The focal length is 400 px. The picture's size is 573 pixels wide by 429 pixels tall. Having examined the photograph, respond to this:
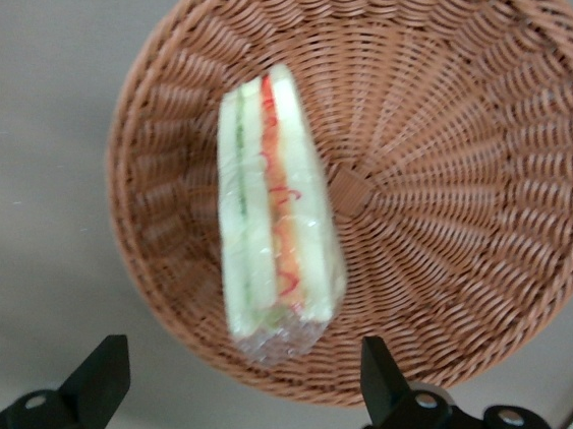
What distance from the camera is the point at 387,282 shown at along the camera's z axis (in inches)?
11.49

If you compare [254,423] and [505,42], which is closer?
[505,42]

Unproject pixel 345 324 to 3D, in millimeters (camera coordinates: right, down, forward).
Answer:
(46, 85, 306)

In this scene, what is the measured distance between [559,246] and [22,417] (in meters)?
0.276

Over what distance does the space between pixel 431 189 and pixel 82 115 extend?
0.807 ft

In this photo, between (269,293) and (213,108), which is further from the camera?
(213,108)

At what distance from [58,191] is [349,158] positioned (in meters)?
0.216

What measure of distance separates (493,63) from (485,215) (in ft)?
0.324

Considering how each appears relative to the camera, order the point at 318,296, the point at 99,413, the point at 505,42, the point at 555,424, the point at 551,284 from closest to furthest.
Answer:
1. the point at 99,413
2. the point at 318,296
3. the point at 505,42
4. the point at 551,284
5. the point at 555,424

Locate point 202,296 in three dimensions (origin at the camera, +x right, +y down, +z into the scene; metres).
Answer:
(-0.060, 0.059, 0.280)

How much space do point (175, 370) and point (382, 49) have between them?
0.301m

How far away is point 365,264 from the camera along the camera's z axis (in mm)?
287

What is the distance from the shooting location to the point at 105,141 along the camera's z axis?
0.279m

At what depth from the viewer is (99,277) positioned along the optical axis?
1.031 ft

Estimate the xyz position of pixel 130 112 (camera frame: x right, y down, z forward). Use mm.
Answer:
(-87, -57, 218)

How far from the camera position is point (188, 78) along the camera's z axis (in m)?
0.233

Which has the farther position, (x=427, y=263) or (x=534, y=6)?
(x=427, y=263)

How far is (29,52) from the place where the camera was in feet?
0.858

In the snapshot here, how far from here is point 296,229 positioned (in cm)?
18.1

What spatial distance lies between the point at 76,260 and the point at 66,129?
10.4 centimetres

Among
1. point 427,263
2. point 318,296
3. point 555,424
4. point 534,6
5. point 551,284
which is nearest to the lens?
point 318,296

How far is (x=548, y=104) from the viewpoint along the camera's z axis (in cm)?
22.6

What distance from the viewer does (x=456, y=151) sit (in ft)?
0.842
